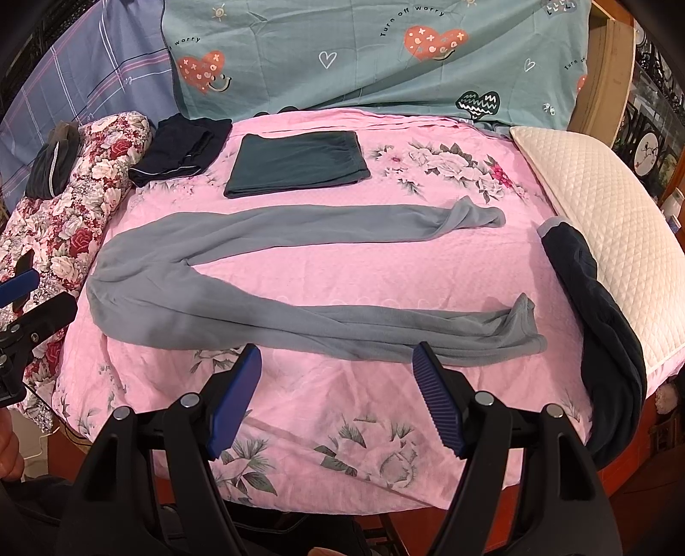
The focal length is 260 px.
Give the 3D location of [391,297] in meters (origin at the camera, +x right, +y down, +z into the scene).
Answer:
(0.066, 0.023, 0.327)

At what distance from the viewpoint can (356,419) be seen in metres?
0.237

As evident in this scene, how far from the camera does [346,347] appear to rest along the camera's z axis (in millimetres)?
282

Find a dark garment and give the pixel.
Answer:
(600, 321)

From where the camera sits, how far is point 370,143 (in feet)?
1.728

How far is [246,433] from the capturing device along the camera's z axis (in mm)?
228

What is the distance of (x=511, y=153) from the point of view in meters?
0.533

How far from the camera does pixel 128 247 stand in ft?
1.184

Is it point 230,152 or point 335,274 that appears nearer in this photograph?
point 335,274

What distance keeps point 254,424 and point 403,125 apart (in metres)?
0.672

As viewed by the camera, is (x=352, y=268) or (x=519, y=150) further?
(x=519, y=150)

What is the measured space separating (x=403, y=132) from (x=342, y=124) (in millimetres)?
150

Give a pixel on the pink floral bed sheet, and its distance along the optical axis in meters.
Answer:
(343, 411), 0.244 meters

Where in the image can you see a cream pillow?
(608, 201)

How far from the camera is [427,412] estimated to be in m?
0.234

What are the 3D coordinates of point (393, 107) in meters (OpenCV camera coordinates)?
(0.142, -0.448, 0.570)

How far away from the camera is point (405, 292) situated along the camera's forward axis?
1.079ft

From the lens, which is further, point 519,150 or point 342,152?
point 519,150

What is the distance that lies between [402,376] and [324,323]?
104 millimetres

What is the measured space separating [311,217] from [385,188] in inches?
5.96
